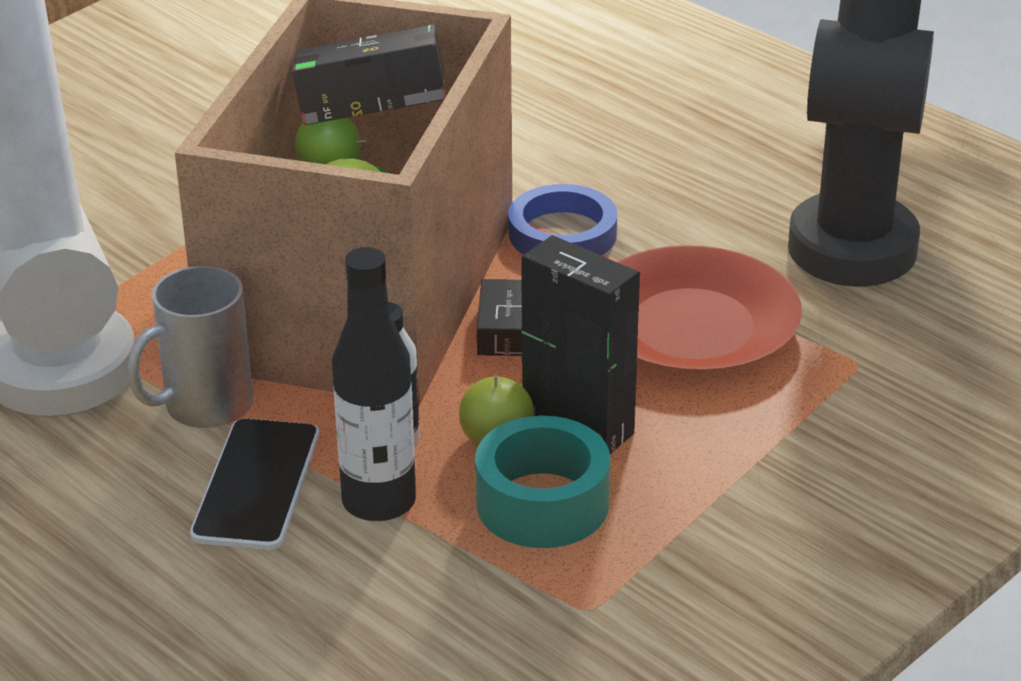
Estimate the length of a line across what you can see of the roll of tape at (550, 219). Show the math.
True span ≈ 10.1 cm
Endpoints: (509, 219), (616, 219)
Apparent span = 616 - 509 = 107 px
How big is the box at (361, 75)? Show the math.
True span ≈ 13.0 cm
Endpoints: (295, 88), (442, 61)
Apparent span = √((442 - 295)² + (88 - 61)²) = 149 px
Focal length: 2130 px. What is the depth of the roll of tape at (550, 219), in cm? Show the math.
Depth = focal length · true span / apparent span = 2130 · 10.1 / 107 = 201.1 cm
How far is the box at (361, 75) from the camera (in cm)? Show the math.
Depth = focal length · true span / apparent span = 2130 · 13.0 / 149 = 185.8 cm
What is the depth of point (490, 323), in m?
1.86
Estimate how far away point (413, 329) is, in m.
1.76
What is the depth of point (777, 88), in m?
2.25
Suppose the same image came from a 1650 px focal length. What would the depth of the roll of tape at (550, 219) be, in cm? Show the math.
Depth = focal length · true span / apparent span = 1650 · 10.1 / 107 = 155.7 cm
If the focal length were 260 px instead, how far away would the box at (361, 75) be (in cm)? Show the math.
Depth = focal length · true span / apparent span = 260 · 13.0 / 149 = 22.7 cm
